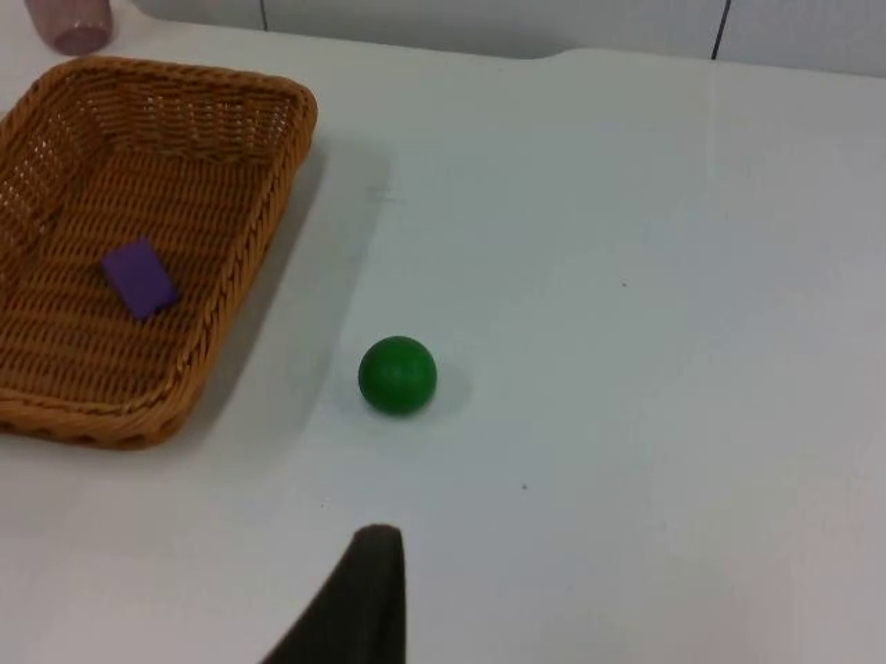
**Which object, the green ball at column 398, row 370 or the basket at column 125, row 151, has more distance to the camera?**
basket

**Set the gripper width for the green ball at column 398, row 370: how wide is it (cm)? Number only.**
4.3

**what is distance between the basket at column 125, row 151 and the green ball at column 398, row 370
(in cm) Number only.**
30.7

